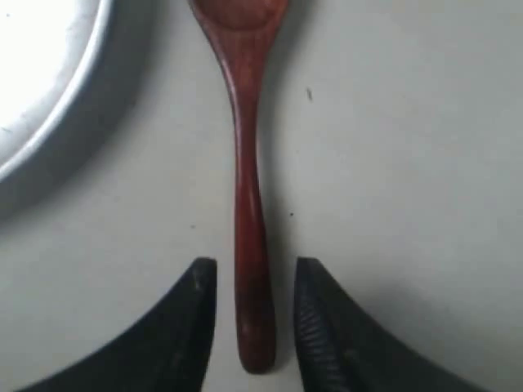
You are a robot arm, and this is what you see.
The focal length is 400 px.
hey which is nearer the gripper tips, the plate at (x=51, y=40) or the spoon?
the spoon
